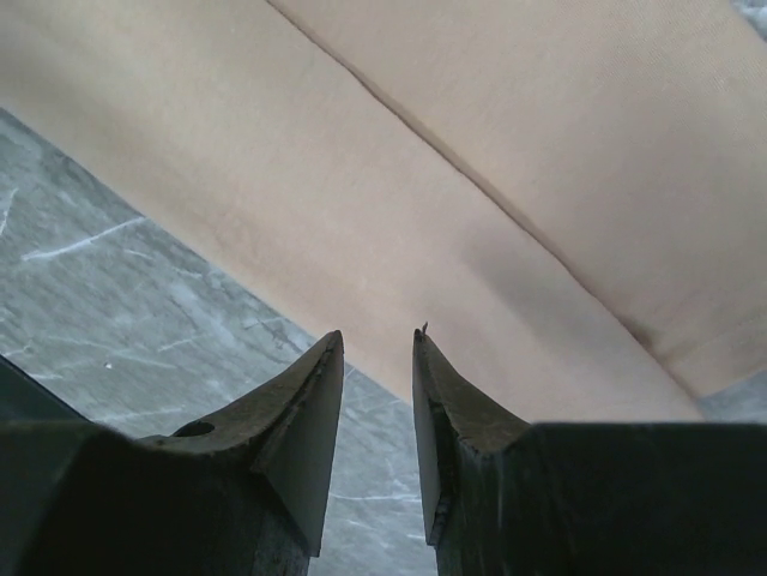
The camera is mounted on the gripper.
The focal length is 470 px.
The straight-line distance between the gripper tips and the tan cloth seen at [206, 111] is 13 cm.
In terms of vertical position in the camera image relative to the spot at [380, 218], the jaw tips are further down.
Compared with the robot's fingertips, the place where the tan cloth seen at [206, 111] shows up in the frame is higher.
